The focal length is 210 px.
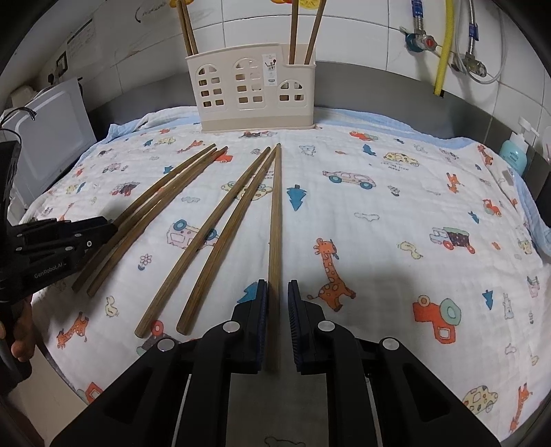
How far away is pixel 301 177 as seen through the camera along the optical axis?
20.9 centimetres

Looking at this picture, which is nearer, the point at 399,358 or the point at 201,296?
the point at 399,358

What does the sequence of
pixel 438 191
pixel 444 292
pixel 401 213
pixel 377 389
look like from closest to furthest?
1. pixel 377 389
2. pixel 444 292
3. pixel 401 213
4. pixel 438 191

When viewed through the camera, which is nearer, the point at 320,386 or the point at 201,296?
the point at 320,386

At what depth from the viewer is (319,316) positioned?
0.088 metres

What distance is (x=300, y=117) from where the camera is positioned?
0.294 m

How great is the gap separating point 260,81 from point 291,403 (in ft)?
1.149

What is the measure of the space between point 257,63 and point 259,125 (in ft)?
0.338

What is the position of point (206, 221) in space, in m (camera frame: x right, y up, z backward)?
(-0.058, 0.010, -0.171)

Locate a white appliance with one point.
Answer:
(52, 138)

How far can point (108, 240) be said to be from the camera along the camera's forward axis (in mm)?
160

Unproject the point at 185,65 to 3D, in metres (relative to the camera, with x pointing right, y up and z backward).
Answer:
(-0.205, 0.384, -0.335)

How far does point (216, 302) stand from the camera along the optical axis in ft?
0.410

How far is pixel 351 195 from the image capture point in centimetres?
18.9

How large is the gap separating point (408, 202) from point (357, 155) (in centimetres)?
9.6

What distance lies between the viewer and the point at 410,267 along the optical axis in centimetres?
13.2

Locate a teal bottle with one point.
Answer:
[515,153]

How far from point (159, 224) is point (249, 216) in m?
0.086

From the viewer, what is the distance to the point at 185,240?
16.0 centimetres
